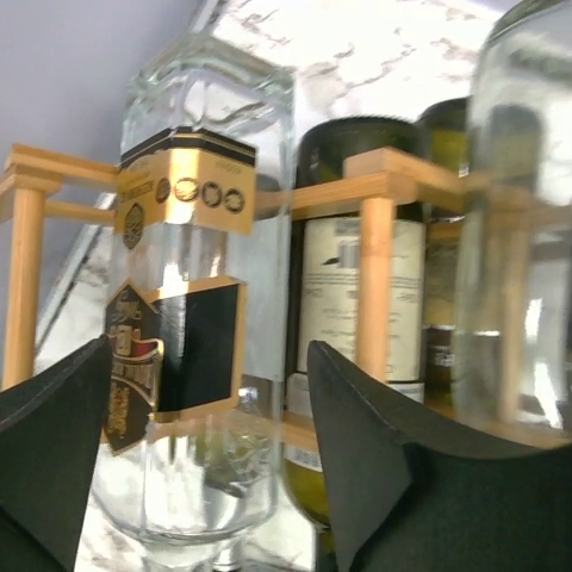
Which side of the dark bottle located at (442,122) do I nudge, right or left, so it ends up closer to the middle of the image? Answer: Right
Of the dark bottle located at (442,122) and the wine bottle located at (323,243), how many sit further right in the photo than the wine bottle located at (323,243): one or none? Answer: One
If the rack located at (386,178) were slid sideways to the nearer side edge of the photo, which edge would it reach, left or right? Answer: Right
If this image is rotated 90 degrees counterclockwise, would the wine bottle located at (323,243) end up below or above the gripper? Answer: Above
